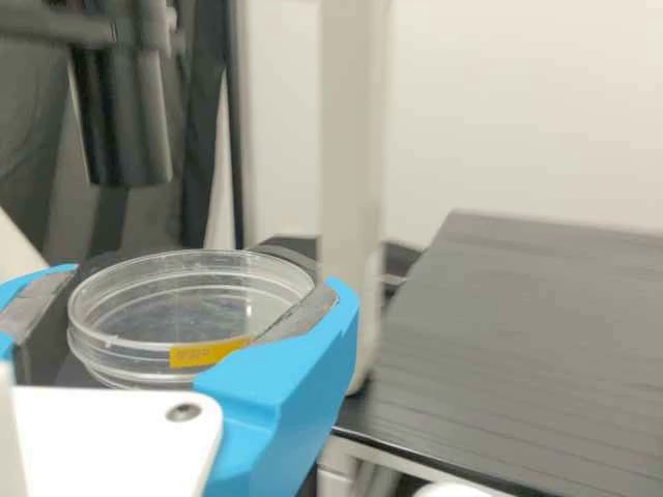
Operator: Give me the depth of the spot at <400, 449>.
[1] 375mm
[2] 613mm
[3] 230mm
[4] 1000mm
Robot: [3] 230mm
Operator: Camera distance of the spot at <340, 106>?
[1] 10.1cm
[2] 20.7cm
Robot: [2] 20.7cm
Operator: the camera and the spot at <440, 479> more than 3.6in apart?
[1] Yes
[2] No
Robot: [1] Yes
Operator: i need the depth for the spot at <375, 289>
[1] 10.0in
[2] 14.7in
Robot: [1] 10.0in
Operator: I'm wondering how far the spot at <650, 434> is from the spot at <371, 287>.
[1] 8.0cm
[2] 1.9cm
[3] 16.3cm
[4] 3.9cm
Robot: [3] 16.3cm
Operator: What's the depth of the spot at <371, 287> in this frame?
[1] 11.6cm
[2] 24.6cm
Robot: [2] 24.6cm
